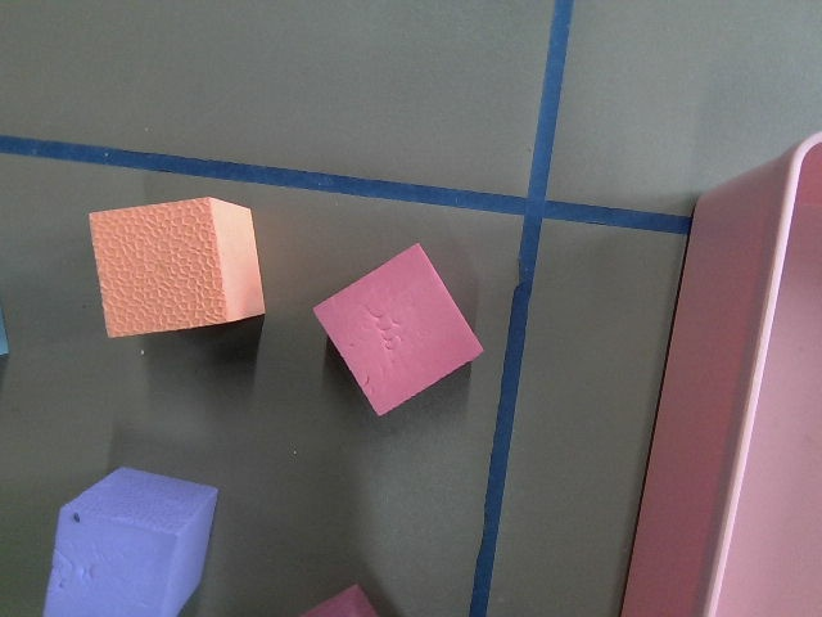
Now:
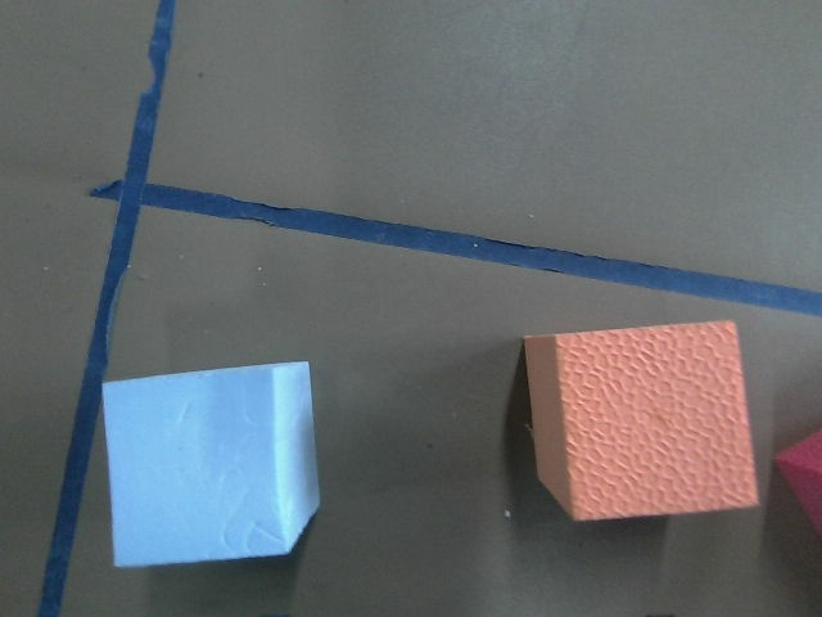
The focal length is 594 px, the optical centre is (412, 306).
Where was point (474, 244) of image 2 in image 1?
[105, 154]
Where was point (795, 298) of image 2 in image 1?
[344, 184]
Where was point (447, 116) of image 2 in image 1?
[78, 53]
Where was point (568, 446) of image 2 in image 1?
[101, 289]
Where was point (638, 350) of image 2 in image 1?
[145, 220]
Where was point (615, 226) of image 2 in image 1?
[209, 134]
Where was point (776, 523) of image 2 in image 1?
[334, 350]
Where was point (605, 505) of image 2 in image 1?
[127, 326]
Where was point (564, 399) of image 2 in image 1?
[97, 257]
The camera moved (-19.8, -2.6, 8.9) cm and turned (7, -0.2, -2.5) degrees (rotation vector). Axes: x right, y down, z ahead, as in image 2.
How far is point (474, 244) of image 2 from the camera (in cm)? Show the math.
Same point in image 1: (105, 154)
Lens distortion: small
Corrected for the turn = (105, 154) rotated by (-7, 0.2, 2.5) degrees = (120, 217)
Disparity in x = 120 - 474 = -354 px
Pixels from centre = 120 - 412 = -292 px
Depth = (focal length · move right - pixels from centre · move ahead) / disparity = (594 · (-19.8) - (-292) · 8.9) / (-354) = (-11761.2 - (-2598.8)) / (-354) = -9162.4 / (-354) = 25.9 cm
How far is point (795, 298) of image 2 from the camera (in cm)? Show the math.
Same point in image 1: (344, 184)
Lens distortion: small
Corrected for the turn = (344, 184) rotated by (-7, 0.2, 2.5) degrees = (351, 255)
Disparity in x = 351 - 795 = -444 px
Pixels from centre = 351 - 412 = -61 px
Depth = (focal length · move right - pixels from centre · move ahead) / disparity = (594 · (-19.8) - (-61) · 8.9) / (-444) = (-11761.2 - (-542.9)) / (-444) = -11218.3 / (-444) = 25.3 cm
